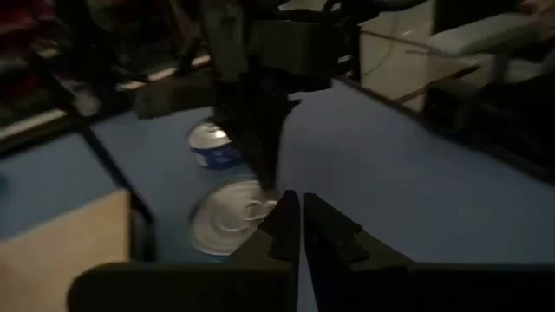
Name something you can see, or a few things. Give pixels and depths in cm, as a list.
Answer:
- albacore can (213, 148): 32.7 cm

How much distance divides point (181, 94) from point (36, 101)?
383.3 centimetres

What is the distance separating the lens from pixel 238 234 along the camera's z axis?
0.23m

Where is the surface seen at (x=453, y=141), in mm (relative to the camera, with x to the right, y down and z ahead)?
(183, -18, 293)

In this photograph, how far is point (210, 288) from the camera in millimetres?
36

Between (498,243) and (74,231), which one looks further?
(74,231)

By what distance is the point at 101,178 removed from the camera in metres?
0.39

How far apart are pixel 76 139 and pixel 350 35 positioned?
2.035ft

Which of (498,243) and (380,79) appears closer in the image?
(498,243)

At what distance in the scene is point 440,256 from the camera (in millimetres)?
205

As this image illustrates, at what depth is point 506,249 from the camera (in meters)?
0.20

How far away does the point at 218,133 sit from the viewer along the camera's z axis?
342mm

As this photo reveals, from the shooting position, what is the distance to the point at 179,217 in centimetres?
29.5

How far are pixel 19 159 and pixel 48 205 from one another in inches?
8.38

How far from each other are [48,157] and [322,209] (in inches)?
22.26

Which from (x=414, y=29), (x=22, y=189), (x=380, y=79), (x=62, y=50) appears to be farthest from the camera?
(x=414, y=29)

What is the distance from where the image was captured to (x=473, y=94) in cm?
26.3

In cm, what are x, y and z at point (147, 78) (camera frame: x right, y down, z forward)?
(-28.4, -17.3, 60.3)
